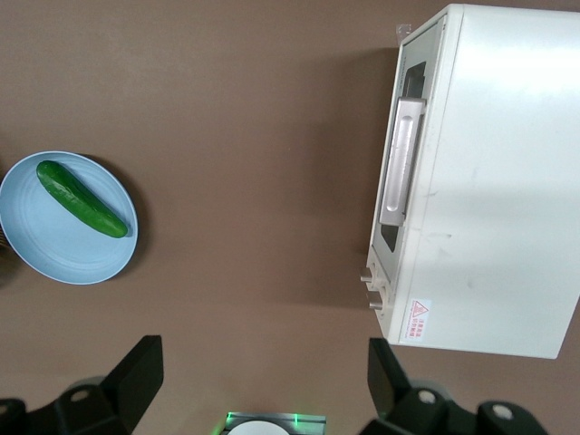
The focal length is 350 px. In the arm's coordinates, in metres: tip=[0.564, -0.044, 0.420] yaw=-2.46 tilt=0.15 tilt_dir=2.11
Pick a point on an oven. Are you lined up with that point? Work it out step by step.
Oven: pixel (493, 181)
Spot straight below the gripper: (294, 180)
Offset right in the image ≈ 0.204 m
Offset up in the image ≈ 0.030 m
Image right, in the arm's axes = (cos(yaw), sin(yaw)) = (cos(-2.46), sin(-2.46)) = (-0.777, -0.630)
Image up, in the arm's axes = (-sin(yaw), cos(yaw)) = (0.630, -0.777)
Move = offset right × image right + offset up × image up = 0.204 × (-0.777, -0.630) + 0.030 × (0.630, -0.777) = (-0.140, -0.152) m
Goal = tip + move = (0.564, -0.044) + (-0.140, -0.152) = (0.424, -0.196) m
Distance to move = √((-0.140)² + (-0.152)²) = 0.207 m
Lined up (within 0.02 m)? 0.207 ≥ 0.02, so no
